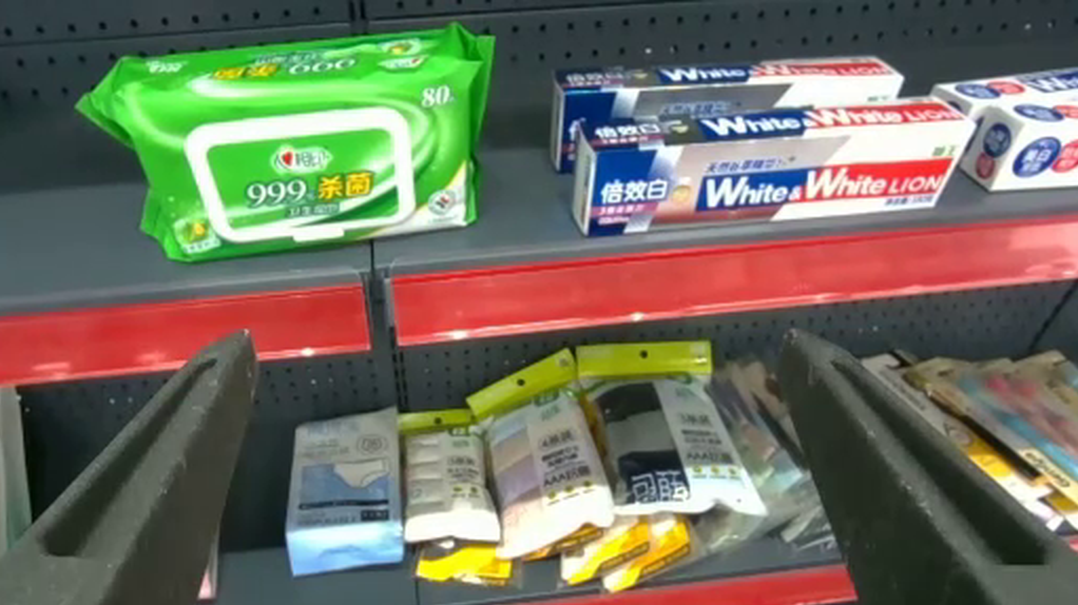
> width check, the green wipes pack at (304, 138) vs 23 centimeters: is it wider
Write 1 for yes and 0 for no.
0
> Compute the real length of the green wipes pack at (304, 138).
approximately 18.8 centimeters
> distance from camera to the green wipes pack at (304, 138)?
approximately 36.9 centimeters
